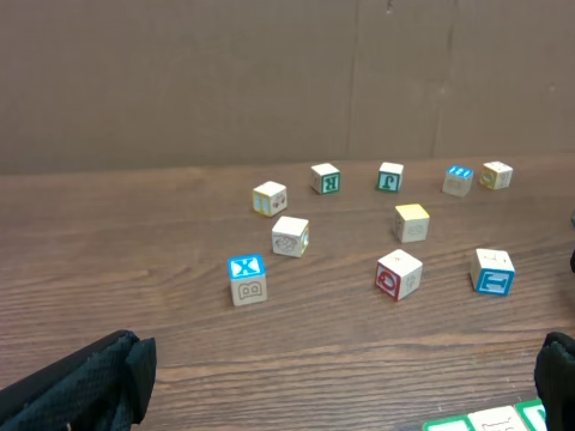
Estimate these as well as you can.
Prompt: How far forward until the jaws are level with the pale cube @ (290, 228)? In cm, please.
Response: 27.9 cm more.

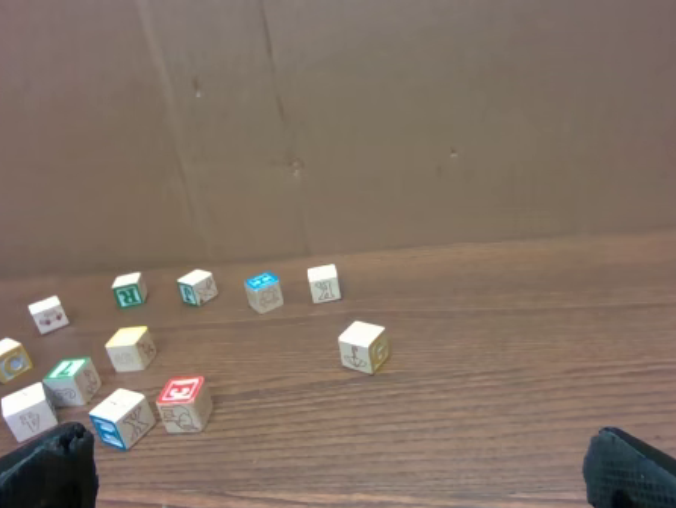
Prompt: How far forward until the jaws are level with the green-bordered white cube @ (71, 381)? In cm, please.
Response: 26.7 cm more.

